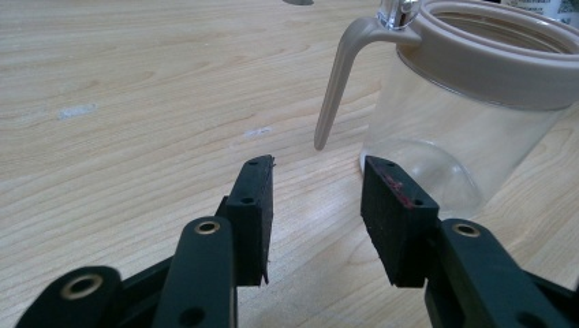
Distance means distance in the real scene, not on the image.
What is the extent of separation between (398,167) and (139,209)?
12.7 centimetres

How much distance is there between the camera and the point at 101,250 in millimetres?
134

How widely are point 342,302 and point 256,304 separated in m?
0.037

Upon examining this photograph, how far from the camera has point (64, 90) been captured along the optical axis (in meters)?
0.221

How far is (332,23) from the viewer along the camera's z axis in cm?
39.0

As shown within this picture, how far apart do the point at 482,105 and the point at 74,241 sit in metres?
0.186

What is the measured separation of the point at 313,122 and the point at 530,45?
0.426ft

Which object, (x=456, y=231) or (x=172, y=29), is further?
(x=172, y=29)

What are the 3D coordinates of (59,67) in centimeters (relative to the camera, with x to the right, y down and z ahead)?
(-19.1, -8.0, 24.3)

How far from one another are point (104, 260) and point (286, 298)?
0.269 ft

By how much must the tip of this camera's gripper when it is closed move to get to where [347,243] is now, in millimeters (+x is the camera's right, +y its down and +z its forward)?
(19, 33, 35)

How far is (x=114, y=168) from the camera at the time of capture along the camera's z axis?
17.0 cm

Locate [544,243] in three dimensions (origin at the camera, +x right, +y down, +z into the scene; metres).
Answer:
(0.139, 0.043, 0.161)

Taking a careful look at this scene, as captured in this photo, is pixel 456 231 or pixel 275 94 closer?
pixel 456 231

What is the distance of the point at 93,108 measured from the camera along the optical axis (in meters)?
0.209

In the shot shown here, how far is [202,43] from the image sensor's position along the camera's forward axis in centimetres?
30.6

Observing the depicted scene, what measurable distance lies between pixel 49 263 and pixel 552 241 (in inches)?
9.91

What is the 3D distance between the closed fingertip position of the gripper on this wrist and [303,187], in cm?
6.0

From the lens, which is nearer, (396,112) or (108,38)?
(396,112)

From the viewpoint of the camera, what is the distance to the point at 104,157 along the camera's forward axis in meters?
0.175

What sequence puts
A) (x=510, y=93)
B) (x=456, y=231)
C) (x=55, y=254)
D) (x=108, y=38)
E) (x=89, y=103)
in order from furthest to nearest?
1. (x=108, y=38)
2. (x=89, y=103)
3. (x=55, y=254)
4. (x=510, y=93)
5. (x=456, y=231)

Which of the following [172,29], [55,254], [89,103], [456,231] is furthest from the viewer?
[172,29]

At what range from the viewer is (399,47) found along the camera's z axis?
0.436 ft

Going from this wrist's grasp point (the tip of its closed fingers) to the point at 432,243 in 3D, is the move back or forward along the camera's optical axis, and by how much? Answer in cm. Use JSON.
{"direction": "back", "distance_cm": 4.1}

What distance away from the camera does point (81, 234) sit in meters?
0.139

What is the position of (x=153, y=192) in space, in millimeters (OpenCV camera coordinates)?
(-74, 15, 161)

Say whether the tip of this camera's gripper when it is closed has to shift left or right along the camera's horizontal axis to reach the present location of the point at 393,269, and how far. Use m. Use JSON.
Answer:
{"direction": "right", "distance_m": 0.019}
